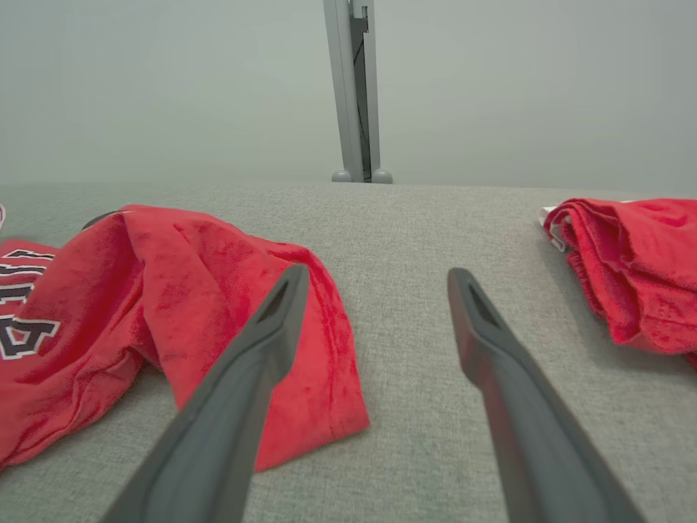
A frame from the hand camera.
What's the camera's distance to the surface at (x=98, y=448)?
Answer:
Its depth is about 169 mm.
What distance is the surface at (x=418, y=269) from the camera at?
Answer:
About 242 mm.
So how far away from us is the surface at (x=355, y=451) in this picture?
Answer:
154 mm.
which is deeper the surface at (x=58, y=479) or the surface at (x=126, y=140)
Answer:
The surface at (x=126, y=140), I'd say.
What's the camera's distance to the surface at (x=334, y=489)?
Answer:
144 mm or so.
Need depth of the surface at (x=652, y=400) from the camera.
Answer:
I'd say 153 mm.
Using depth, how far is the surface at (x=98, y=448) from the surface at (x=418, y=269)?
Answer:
Estimated: 194 mm.
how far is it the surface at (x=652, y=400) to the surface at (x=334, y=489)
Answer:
They're about 151 mm apart.
